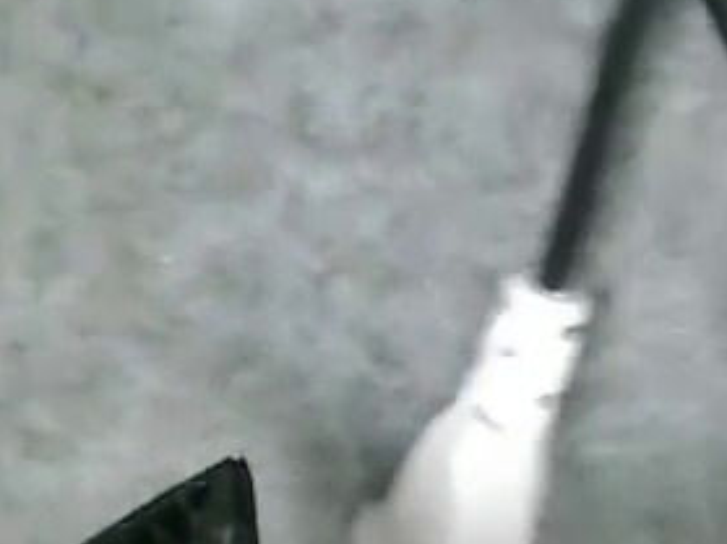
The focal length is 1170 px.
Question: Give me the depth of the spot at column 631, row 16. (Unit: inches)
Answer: 4.3 inches

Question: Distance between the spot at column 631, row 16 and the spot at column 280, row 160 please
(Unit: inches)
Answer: 1.4 inches

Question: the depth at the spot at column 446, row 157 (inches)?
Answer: 4.6 inches

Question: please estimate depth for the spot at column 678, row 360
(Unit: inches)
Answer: 4.9 inches

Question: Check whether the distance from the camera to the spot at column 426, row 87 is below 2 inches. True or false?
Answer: false

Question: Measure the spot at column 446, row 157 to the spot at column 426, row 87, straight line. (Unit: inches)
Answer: 0.3 inches

